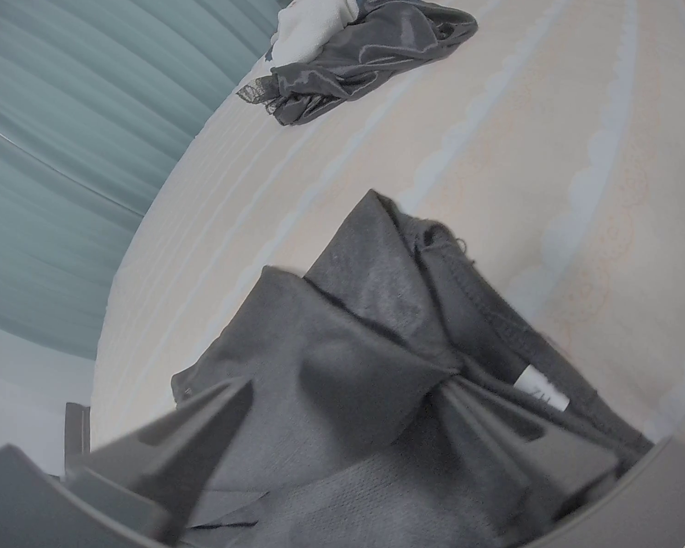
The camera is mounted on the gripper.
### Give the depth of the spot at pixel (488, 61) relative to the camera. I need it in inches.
5

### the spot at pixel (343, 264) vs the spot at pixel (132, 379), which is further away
spot at pixel (132, 379)

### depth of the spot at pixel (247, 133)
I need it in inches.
14

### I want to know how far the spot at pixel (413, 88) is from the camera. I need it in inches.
6

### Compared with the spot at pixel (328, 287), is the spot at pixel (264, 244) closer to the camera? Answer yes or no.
no

